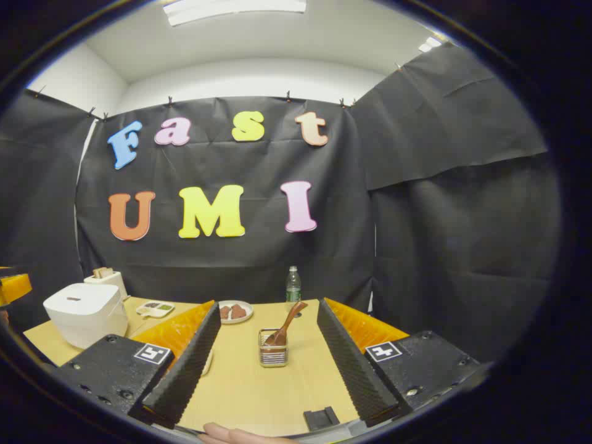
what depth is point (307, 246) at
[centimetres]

105.3 centimetres

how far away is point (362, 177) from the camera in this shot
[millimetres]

1155 millimetres

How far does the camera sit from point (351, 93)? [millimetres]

1361 millimetres

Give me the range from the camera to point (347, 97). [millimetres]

1340 millimetres

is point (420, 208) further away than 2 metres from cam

no

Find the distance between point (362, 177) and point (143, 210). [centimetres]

129.6 centimetres

